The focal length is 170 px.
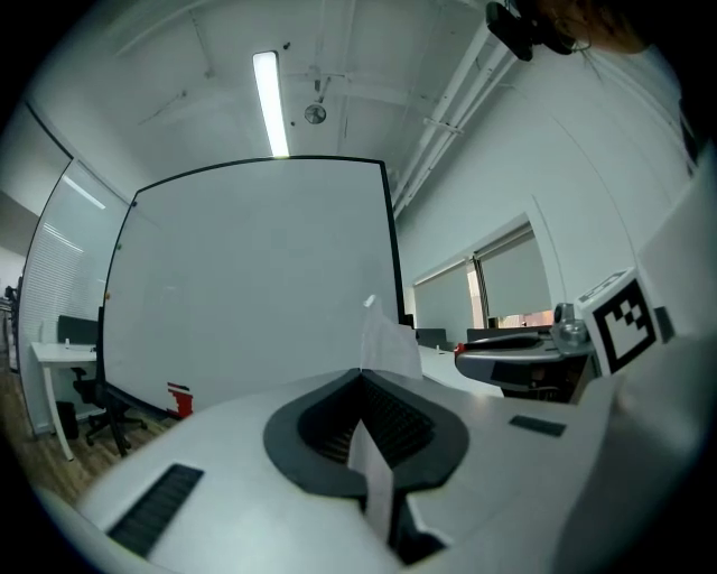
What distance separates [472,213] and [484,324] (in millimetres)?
1172

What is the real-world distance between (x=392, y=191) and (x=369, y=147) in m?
0.870

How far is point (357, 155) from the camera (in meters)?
2.353

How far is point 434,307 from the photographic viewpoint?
2.351 m

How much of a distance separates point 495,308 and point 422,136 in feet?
6.231

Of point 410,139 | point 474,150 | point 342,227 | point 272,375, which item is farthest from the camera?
point 410,139

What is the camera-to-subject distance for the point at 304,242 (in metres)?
0.446

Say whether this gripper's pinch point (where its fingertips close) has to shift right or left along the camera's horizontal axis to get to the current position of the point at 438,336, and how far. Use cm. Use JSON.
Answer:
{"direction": "right", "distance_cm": 96.9}

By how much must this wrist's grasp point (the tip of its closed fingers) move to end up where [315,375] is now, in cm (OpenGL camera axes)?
(-11.3, -16.1, -26.8)

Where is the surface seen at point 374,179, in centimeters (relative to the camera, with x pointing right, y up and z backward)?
(5.7, 37.9, -53.7)

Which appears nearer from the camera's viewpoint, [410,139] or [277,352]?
[277,352]

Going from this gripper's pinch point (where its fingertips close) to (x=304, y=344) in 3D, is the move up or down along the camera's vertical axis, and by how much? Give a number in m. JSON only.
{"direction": "down", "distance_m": 0.088}

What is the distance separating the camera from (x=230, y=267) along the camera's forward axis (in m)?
0.400

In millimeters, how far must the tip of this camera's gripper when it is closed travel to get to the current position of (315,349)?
320

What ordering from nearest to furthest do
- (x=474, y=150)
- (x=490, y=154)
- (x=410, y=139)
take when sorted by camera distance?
(x=490, y=154), (x=474, y=150), (x=410, y=139)

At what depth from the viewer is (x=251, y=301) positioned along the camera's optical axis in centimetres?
39.2

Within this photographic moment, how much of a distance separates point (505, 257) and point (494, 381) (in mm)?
1733

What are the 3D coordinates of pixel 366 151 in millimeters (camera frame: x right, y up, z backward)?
(136, 2176, -2294)

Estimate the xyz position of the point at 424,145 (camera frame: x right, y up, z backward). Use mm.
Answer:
(688, 1493, -1403)

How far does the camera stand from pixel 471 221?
154.2 centimetres

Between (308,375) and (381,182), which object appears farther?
(381,182)

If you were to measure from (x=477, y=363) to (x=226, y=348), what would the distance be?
51.2 centimetres

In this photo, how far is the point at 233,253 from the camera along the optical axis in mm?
409

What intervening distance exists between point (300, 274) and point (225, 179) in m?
0.481

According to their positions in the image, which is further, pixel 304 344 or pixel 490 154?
pixel 490 154

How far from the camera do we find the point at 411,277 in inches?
108.89

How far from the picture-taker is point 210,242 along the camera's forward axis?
0.404 metres
